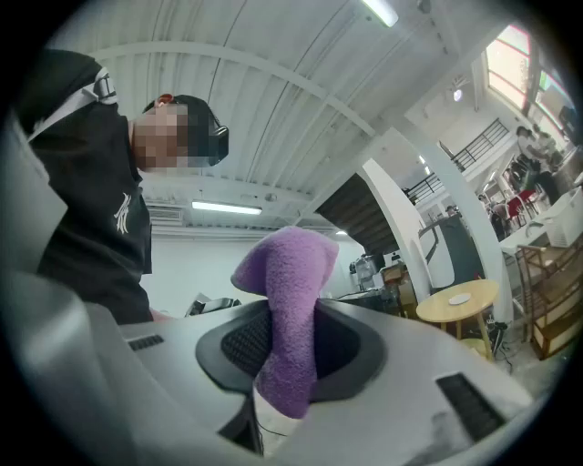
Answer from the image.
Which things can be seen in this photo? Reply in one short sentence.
There is a gripper holding a fuzzy cloth, a person in a cap, a round table, wooden chairs, a railing and ceiling lights.

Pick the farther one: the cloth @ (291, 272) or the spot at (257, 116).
The spot at (257, 116)

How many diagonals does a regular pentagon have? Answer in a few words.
Five diagonals

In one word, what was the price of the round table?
Unknown

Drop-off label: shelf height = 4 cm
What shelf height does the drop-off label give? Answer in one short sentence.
The label gives a shelf height of 4 cm.

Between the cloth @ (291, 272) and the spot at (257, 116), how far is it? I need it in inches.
73.5 inches

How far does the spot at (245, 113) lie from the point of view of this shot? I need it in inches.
49.1 inches

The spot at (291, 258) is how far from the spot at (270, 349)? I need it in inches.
3.0 inches

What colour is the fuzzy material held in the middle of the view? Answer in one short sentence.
The fuzzy material is purple.

